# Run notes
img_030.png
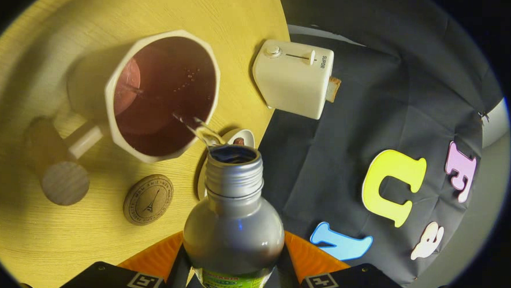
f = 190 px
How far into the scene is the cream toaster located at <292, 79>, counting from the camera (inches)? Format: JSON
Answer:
{"answer_in": 14.3}
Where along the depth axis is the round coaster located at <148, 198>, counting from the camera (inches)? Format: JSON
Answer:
{"answer_in": 8.9}
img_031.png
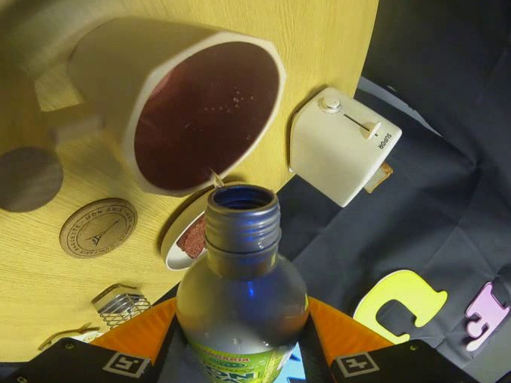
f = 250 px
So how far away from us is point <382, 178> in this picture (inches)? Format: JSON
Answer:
{"answer_in": 16.6}
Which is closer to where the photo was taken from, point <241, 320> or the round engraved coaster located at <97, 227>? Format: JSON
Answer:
{"answer": "point <241, 320>"}
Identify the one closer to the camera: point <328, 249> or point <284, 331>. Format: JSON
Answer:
{"answer": "point <284, 331>"}
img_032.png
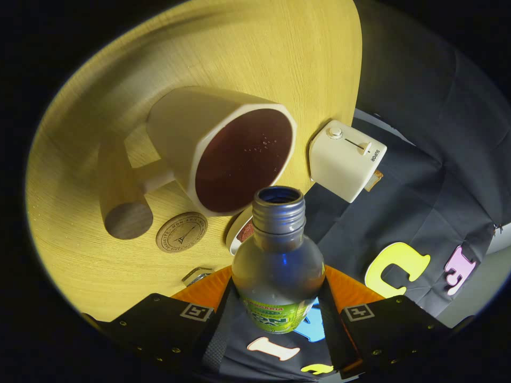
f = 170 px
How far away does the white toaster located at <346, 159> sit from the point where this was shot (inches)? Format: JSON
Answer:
{"answer_in": 13.5}
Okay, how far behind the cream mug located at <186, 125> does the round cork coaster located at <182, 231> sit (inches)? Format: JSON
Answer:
{"answer_in": 6.7}
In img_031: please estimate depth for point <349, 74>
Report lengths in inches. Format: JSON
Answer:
{"answer_in": 18.5}
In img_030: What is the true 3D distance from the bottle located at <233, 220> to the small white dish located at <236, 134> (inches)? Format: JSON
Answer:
{"answer_in": 12.8}
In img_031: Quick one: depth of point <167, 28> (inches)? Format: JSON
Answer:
{"answer_in": 2.9}
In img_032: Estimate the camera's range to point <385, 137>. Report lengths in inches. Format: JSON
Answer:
{"answer_in": 26.1}
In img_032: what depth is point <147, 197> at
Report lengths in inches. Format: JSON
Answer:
{"answer_in": 7.1}
